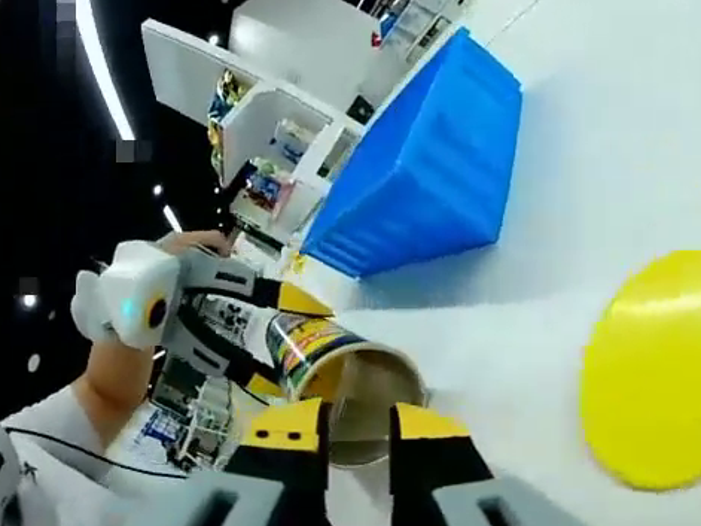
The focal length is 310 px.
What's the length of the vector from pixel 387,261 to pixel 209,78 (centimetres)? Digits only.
155.3
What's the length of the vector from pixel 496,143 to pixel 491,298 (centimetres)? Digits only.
9.9
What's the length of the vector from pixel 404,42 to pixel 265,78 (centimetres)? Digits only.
171.3
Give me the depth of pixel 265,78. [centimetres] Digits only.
116.4
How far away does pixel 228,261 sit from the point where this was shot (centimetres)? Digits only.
24.3
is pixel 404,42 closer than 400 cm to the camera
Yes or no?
Yes.
